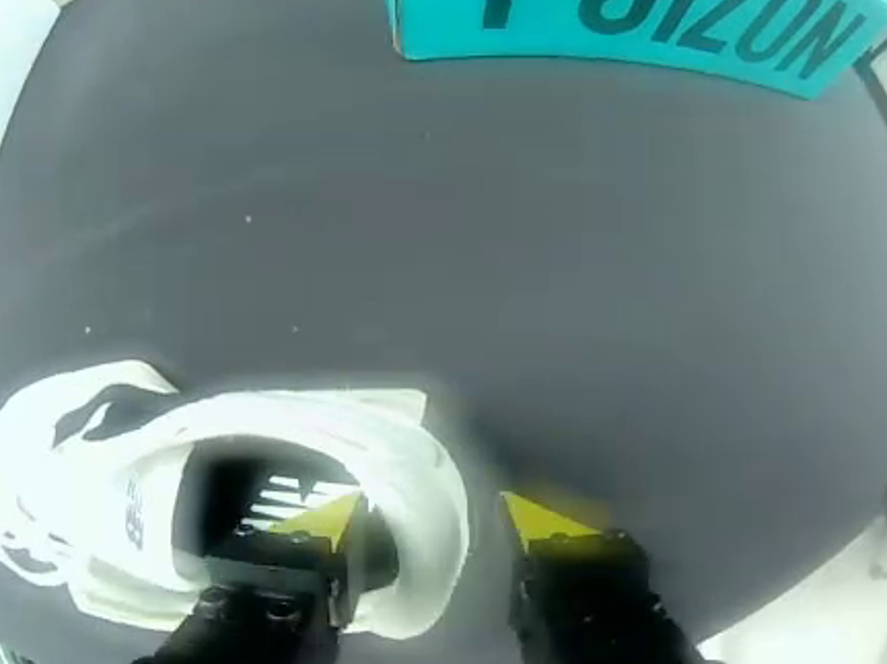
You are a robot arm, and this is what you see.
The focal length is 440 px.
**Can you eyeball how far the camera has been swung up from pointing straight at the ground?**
9 degrees.

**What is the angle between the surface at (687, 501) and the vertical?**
90 degrees.

